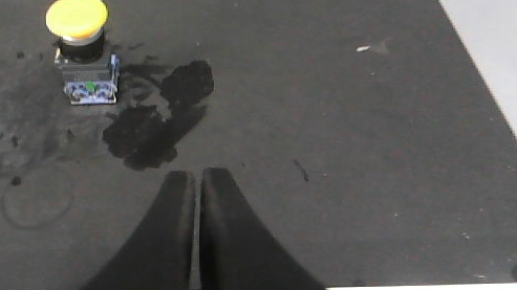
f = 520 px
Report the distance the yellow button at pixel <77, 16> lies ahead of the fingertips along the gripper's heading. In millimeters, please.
223
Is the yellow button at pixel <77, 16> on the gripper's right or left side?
left
